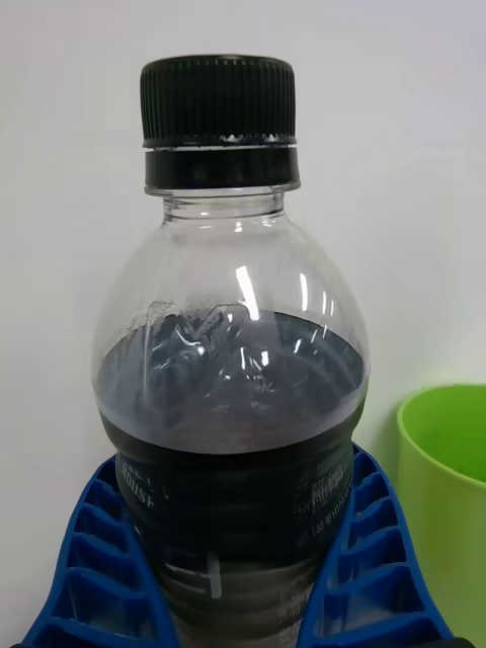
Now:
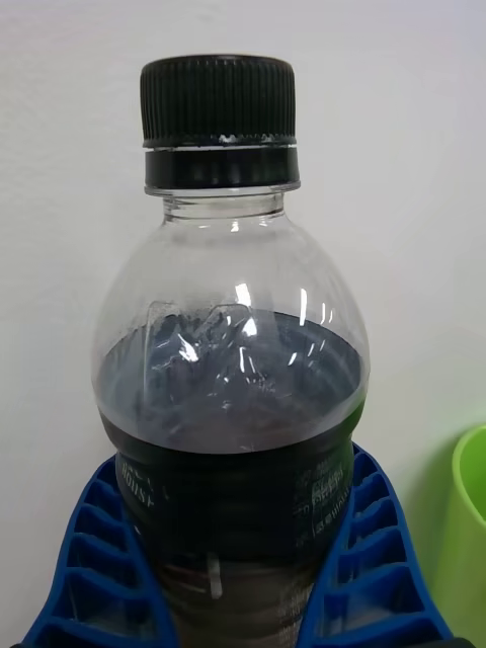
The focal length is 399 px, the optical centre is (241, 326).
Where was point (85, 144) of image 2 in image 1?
[139, 199]
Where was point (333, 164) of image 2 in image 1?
[292, 204]
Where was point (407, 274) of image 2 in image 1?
[348, 275]
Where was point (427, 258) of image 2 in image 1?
[360, 264]
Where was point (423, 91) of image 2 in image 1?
[345, 157]
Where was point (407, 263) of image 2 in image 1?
[347, 267]
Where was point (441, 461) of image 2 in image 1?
[392, 420]
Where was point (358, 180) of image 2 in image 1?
[309, 214]
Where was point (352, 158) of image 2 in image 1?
[304, 200]
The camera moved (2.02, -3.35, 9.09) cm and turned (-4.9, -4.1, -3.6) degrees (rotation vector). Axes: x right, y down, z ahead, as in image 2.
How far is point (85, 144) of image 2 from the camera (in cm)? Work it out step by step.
Match in image 1: (139, 199)
Lens distortion: small
Corrected for the turn = (139, 199) rotated by (4.9, 4.1, 3.6) degrees = (175, 157)
Shift in x = 175 - 85 = 90 px
Pixels from centre = 175 - 241 = -66 px
Depth = (focal length * move right - pixels from centre * move ahead) / shift = (399 * 2.02 - (-66) * 9.09) / 90 = (805.98 - (-599.94)) / 90 = 1405.92 / 90 = 15.6 cm
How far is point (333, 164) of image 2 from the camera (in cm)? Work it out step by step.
Match in image 1: (292, 204)
Lens distortion: small
Corrected for the turn = (292, 204) rotated by (4.9, 4.1, 3.6) degrees = (332, 168)
Shift in y = 168 - 164 = 4 px, too small to triangulate
Estimated depth ≈ 18.5 cm
